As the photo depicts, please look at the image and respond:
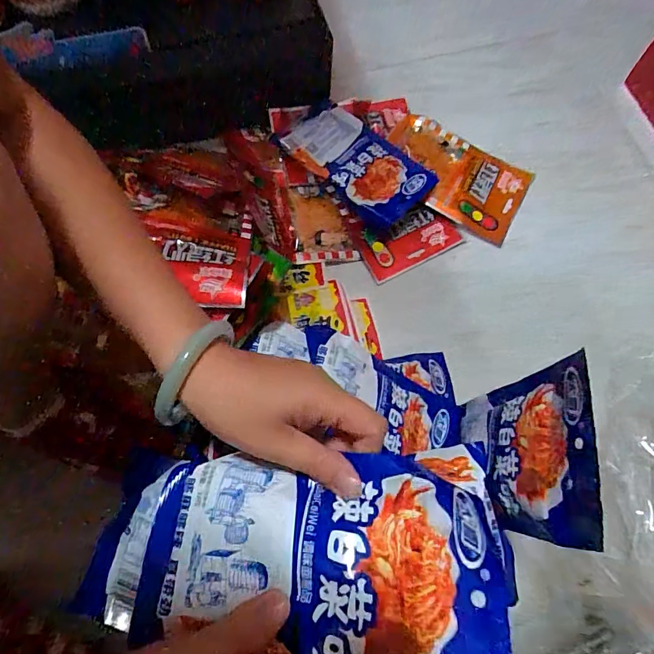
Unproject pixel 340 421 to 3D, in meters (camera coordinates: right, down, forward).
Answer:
(0.008, 0.057, 0.258)

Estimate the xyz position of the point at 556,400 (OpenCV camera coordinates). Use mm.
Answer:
(191, 61, 357)

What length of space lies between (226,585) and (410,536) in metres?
0.110

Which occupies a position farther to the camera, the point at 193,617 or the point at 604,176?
the point at 604,176

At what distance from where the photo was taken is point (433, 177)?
0.618m

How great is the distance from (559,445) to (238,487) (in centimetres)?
25.0

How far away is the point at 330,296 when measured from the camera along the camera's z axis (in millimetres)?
554

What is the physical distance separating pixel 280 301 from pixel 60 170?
302 millimetres

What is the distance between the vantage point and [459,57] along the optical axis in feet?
2.497

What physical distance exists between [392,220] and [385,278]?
0.086 meters

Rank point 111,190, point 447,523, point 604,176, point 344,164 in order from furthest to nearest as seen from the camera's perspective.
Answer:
point 604,176
point 344,164
point 111,190
point 447,523

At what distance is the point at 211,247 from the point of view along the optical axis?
0.483 m

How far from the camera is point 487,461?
401 millimetres

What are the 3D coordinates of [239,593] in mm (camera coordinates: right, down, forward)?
(-50, 152, 244)

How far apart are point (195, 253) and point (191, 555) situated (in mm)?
311

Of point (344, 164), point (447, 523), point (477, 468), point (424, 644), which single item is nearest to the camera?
point (424, 644)

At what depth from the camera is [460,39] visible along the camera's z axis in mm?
756

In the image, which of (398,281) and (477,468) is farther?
(398,281)

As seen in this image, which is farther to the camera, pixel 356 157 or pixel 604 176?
pixel 604 176

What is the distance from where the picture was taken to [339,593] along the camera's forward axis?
0.230 meters

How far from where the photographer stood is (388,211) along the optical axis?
0.606m

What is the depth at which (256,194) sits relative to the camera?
22.65 inches

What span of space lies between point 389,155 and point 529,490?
1.531ft
